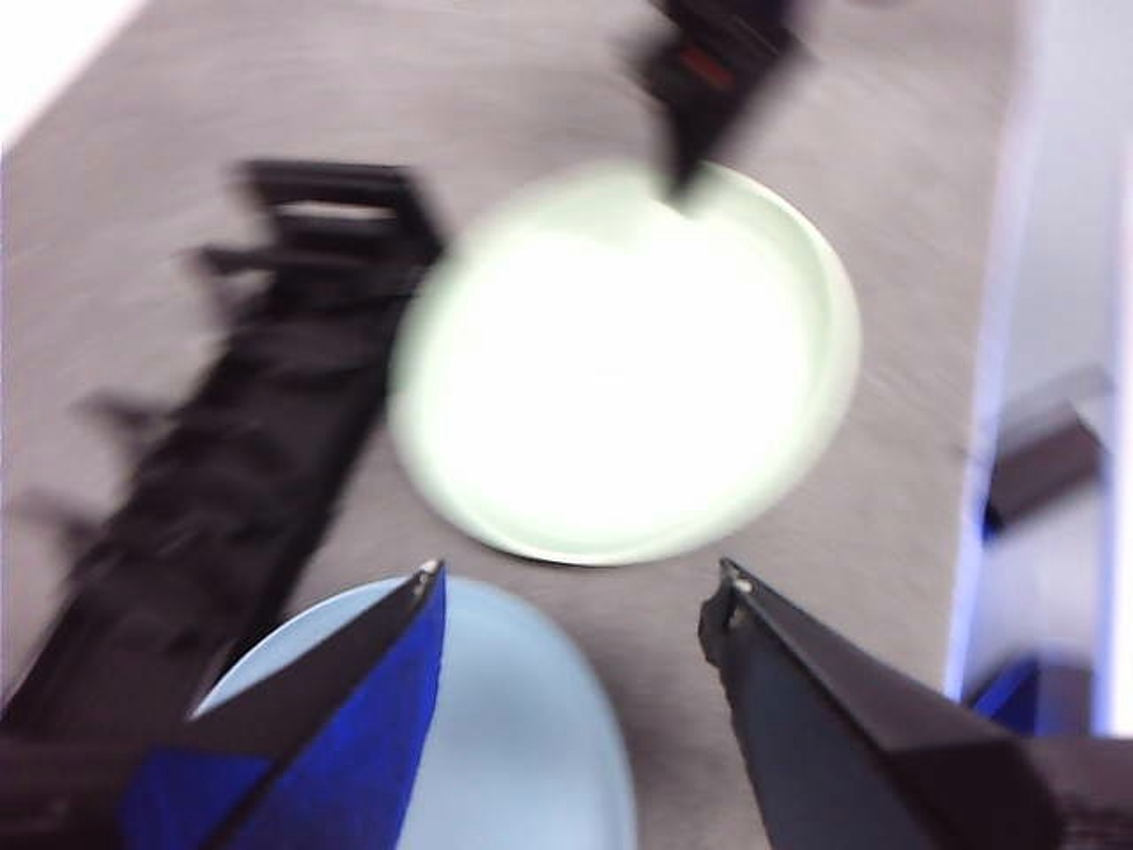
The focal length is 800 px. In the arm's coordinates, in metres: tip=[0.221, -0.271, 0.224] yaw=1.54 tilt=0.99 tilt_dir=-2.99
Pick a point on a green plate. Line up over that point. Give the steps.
Green plate: pixel (618, 365)
Going straight down, the gripper lands at: (738, 816)
Error right in the image ≈ -0.033 m
Error up in the image ≈ 0.210 m
Image right, in the arm's axes = (cos(yaw), sin(yaw)) = (cos(1.54), sin(1.54)) = (0.031, 1.000)
Image up, in the arm's axes = (-sin(yaw), cos(yaw)) = (-1.000, 0.031)
Move = error right × image right + error up × image up = -0.033 × (0.031, 1.000) + 0.210 × (-1.000, 0.031) = (-0.211, -0.026) m
Target = tip + move = (0.221, -0.271) + (-0.211, -0.026) = (0.010, -0.297) m
Length of the move = √((-0.211)² + (-0.026)²) = 0.213 m
Lined up before moving (within 0.02 m)? 0.213 ≥ 0.02, so no
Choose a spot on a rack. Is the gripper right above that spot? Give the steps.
Rack: pixel (213, 445)
Going straight down, the gripper lands at: (738, 816)
Error right in the image ≈ -0.250 m
Error up in the image ≈ 0.185 m
Image right, in the arm's axes = (cos(yaw), sin(yaw)) = (cos(1.54), sin(1.54)) = (0.031, 1.000)
Image up, in the arm's axes = (-sin(yaw), cos(yaw)) = (-1.000, 0.031)
Move = error right × image right + error up × image up = -0.250 × (0.031, 1.000) + 0.185 × (-1.000, 0.031) = (-0.193, -0.244) m
Target = tip + move = (0.221, -0.271) + (-0.193, -0.244) = (0.028, -0.515) m
Length of the move = √((-0.193)² + (-0.244)²) = 0.311 m
Lined up (within 0.02 m)? 0.311 ≥ 0.02, so no
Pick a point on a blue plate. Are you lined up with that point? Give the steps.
Blue plate: pixel (531, 742)
Going straight down, the gripper lands at: (738, 816)
Error right in the image ≈ -0.082 m
Error up in the image ≈ 0.031 m
Image right, in the arm's axes = (cos(yaw), sin(yaw)) = (cos(1.54), sin(1.54)) = (0.031, 1.000)
Image up, in the arm's axes = (-sin(yaw), cos(yaw)) = (-1.000, 0.031)
Move = error right × image right + error up × image up = -0.082 × (0.031, 1.000) + 0.031 × (-1.000, 0.031) = (-0.034, -0.081) m
Target = tip + move = (0.221, -0.271) + (-0.034, -0.081) = (0.187, -0.352) m
Length of the move = √((-0.034)² + (-0.081)²) = 0.088 m
Lined up (within 0.02 m)? 0.088 ≥ 0.02, so no
